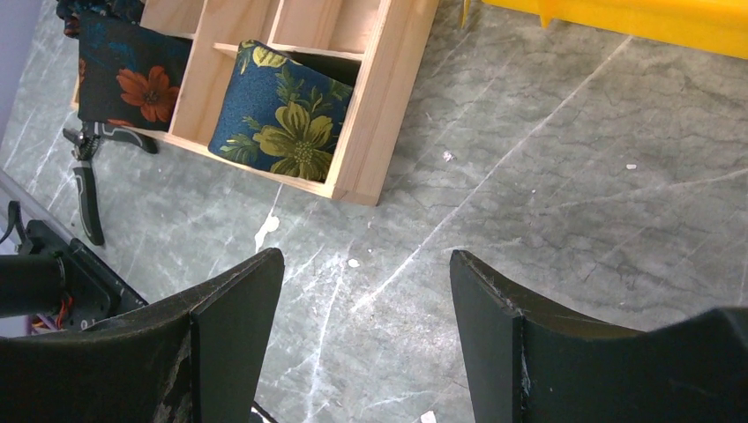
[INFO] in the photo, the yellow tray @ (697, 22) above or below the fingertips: above
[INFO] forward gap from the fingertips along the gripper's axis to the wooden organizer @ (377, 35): 4.8in
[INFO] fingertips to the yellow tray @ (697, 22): 7.0in
